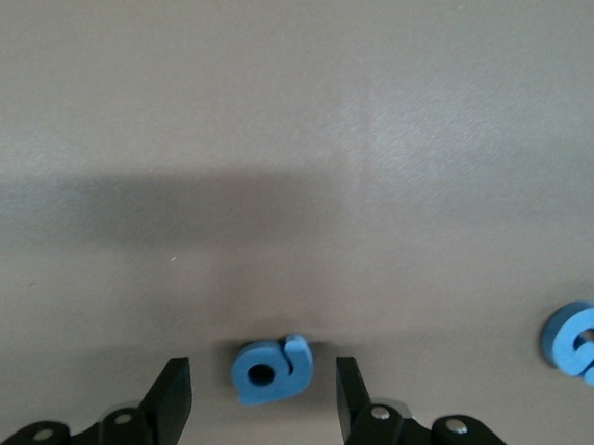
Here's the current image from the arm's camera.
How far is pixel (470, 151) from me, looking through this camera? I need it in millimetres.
~161 mm.
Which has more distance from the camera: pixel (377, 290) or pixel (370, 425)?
Pixel (377, 290).
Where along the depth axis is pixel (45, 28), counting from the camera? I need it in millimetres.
~155 mm.
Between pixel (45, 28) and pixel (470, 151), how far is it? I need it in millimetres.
~174 mm.
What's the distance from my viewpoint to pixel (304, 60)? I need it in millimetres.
~157 mm.
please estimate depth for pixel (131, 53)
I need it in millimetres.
~156 mm.
